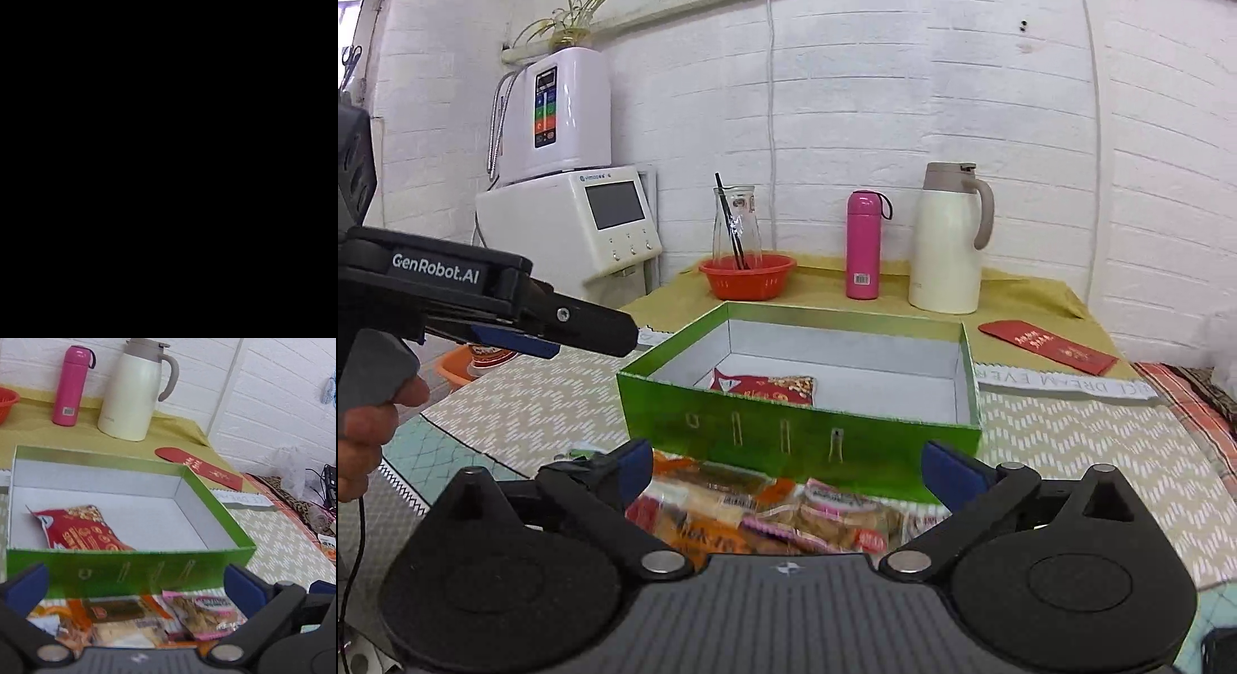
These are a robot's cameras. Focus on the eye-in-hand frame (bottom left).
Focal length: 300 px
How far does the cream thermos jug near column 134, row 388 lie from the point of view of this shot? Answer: Close to 66.5 cm.
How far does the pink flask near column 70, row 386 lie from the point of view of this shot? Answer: Close to 63.5 cm.
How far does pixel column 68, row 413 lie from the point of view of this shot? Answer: Close to 66.7 cm.
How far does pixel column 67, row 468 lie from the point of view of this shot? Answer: Close to 41.5 cm.
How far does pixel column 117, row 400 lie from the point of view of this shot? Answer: Close to 68.2 cm.
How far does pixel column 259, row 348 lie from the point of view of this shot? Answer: Close to 84.1 cm.
